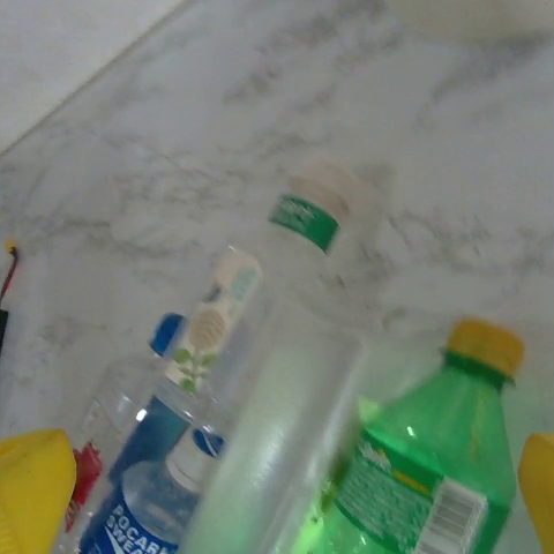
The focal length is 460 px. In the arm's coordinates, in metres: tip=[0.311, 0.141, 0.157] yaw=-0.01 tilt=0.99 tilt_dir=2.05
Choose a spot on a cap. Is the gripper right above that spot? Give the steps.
Cap: pixel (483, 341)
Spot straight below the gripper: (446, 463)
Offset right in the image ≈ 0.015 m
Offset up in the image ≈ 0.046 m
Image right, in the arm's axes = (cos(yaw), sin(yaw)) = (cos(-0.01), sin(-0.01)) = (1.000, -0.010)
Image up, in the arm's axes = (-sin(yaw), cos(yaw)) = (0.010, 1.000)
Move = offset right × image right + offset up × image up = 0.015 × (1.000, -0.010) + 0.046 × (0.010, 1.000) = (0.015, 0.046) m
Goal = tip + move = (0.311, 0.141) + (0.015, 0.046) = (0.326, 0.187) m
Distance to move = √(0.015² + 0.046²) = 0.048 m
Lined up (within 0.02 m)? 0.048 ≥ 0.02, so no
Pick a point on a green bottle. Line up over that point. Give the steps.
Green bottle: pixel (426, 487)
Spot straight below the gripper: (446, 463)
Offset right in the image ≈ -0.007 m
Offset up in the image ≈ -0.007 m
Image right, in the arm's axes = (cos(yaw), sin(yaw)) = (cos(-0.01), sin(-0.01)) = (1.000, -0.010)
Image up, in the arm's axes = (-sin(yaw), cos(yaw)) = (0.010, 1.000)
Move = offset right × image right + offset up × image up = -0.007 × (1.000, -0.010) + (-0.007) × (0.010, 1.000) = (-0.007, -0.007) m
Goal = tip + move = (0.311, 0.141) + (-0.007, -0.007) = (0.304, 0.134) m
Distance to move = √((-0.007)² + (-0.007)²) = 0.010 m
Lined up already (within 0.02 m)? 0.010 < 0.02, so yes
